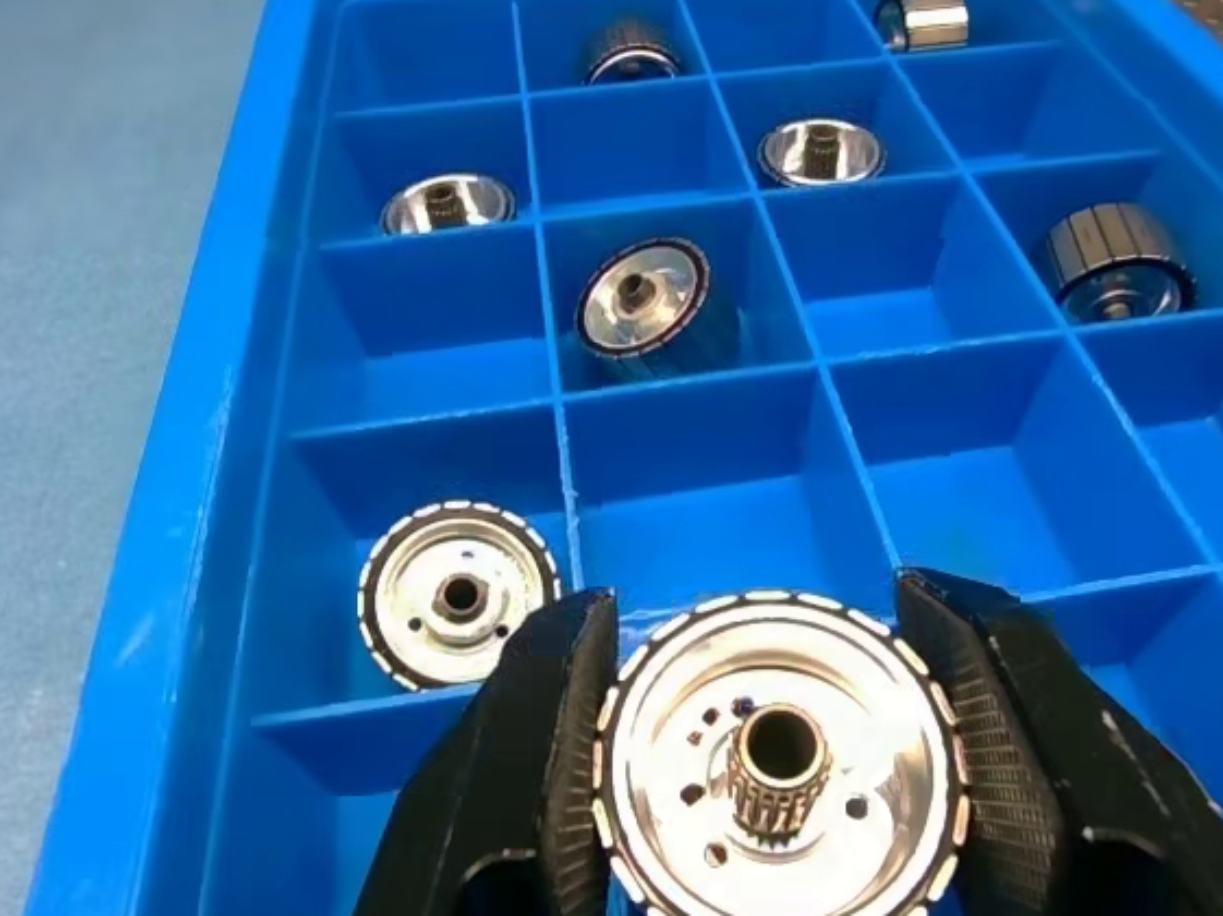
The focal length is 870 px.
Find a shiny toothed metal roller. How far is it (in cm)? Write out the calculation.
Location: (775, 779)
Opposite edges: (596, 784), (964, 784)
Size in the image = 964 − 596 = 368 px
True size ≈ 3.7 cm
Depth = focal length × true size / size in the image = 870 × 3.7 / 368 = 8.7 cm
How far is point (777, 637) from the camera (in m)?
0.097
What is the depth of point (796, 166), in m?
0.245
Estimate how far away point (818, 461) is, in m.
0.188
